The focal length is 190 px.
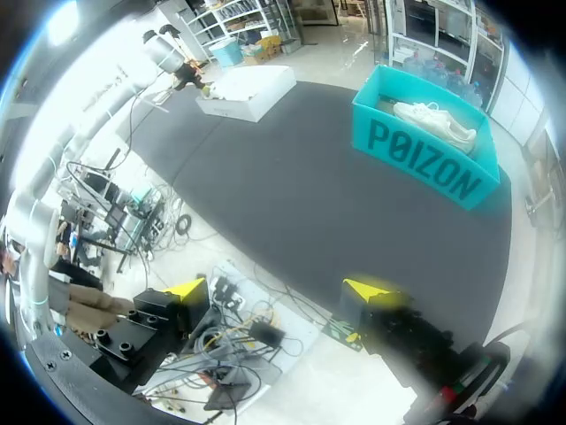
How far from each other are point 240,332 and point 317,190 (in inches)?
38.34

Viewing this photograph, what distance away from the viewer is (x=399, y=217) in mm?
375

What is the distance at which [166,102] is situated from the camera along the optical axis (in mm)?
1146

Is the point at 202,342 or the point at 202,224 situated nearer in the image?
the point at 202,342

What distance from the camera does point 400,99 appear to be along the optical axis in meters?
0.449

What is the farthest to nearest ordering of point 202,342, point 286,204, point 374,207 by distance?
point 202,342 > point 286,204 > point 374,207

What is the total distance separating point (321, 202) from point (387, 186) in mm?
181

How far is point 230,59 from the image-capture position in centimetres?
261.8

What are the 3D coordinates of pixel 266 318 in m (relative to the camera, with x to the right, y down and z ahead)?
(-0.060, 0.603, 0.974)

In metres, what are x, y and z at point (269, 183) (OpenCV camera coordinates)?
(-0.021, -0.086, 0.514)

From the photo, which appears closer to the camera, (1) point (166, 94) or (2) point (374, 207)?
(2) point (374, 207)

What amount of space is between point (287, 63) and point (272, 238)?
3.039 meters

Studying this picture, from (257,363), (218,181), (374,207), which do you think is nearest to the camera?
(374,207)

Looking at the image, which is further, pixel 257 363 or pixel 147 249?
pixel 147 249

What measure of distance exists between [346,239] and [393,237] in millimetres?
114

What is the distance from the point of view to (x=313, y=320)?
0.951 meters

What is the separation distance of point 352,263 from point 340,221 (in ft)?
0.329

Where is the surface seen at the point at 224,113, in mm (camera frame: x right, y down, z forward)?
(-226, -434, 698)

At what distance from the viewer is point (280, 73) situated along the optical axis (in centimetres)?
58.0

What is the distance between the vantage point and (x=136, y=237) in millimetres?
1617

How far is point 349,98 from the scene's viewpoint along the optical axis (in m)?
0.557

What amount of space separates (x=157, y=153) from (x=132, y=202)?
151.1 centimetres

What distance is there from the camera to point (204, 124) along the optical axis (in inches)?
29.54
